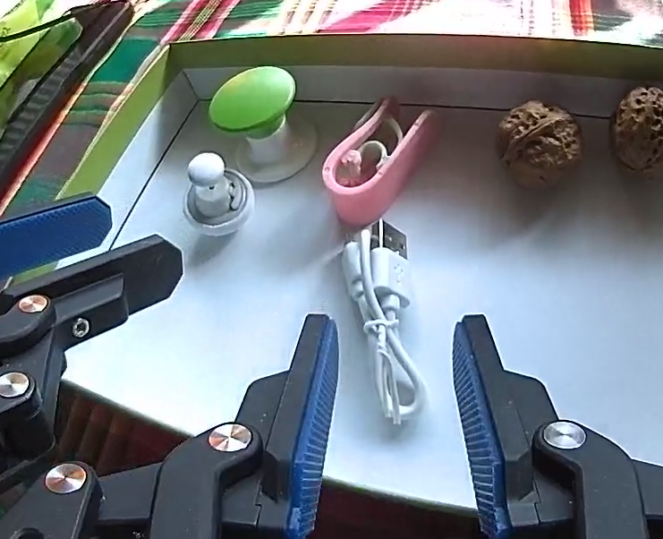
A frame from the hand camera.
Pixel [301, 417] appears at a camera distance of 3in.
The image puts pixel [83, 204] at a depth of 6in.
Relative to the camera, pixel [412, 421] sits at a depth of 6in.
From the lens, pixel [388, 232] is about 7in away.
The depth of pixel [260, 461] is 3in.
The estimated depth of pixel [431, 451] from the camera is 6in.
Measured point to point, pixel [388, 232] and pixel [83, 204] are 4in apart.
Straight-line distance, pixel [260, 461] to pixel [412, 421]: 3in.
